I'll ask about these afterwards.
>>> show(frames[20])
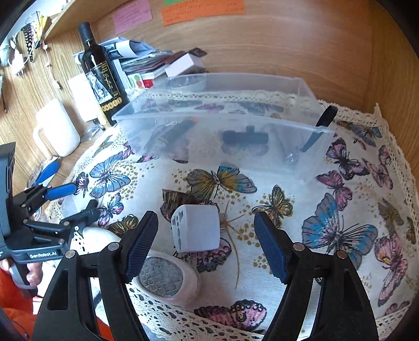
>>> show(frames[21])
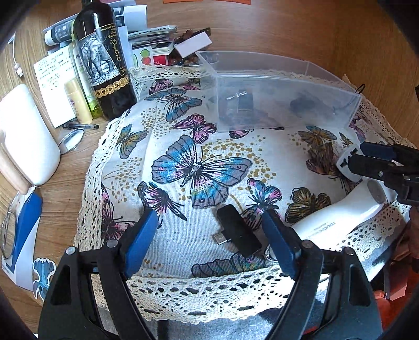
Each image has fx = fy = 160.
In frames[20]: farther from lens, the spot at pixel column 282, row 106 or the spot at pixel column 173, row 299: spot at pixel column 282, row 106
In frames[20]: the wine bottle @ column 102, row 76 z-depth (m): 0.246
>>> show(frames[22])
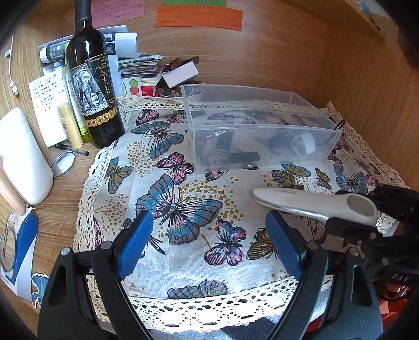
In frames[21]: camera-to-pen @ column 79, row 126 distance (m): 0.229
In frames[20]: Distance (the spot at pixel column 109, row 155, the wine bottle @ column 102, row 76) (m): 0.182
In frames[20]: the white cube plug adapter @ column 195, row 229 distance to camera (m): 0.114
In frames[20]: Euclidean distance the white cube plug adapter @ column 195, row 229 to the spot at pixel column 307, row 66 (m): 0.399
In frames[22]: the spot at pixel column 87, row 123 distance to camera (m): 0.204
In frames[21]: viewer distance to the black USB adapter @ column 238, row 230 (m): 0.110
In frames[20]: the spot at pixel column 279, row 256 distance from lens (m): 0.068
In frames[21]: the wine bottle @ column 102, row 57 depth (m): 0.148
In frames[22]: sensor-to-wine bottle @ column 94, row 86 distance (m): 0.169
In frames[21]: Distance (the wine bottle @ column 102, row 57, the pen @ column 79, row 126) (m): 0.150
